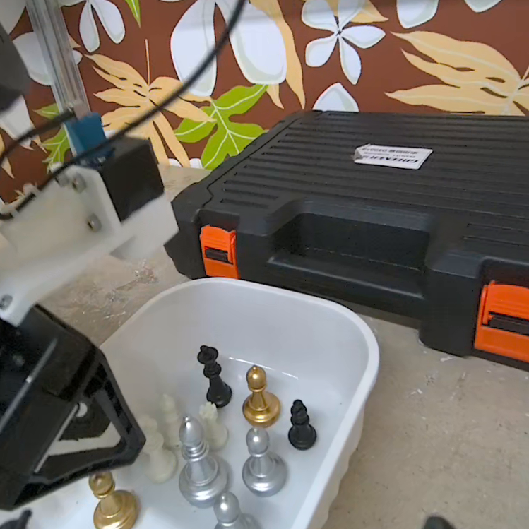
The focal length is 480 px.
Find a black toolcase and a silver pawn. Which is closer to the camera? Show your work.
Black toolcase: pixel (507, 238), depth ≈ 30.5 cm
Silver pawn: pixel (205, 474), depth ≈ 27.4 cm
Comparison: 27.4 < 30.5
Closer: silver pawn
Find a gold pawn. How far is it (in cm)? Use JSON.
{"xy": [116, 509], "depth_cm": 27.0}
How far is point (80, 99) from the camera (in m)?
0.84
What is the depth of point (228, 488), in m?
0.28
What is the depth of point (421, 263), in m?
0.35
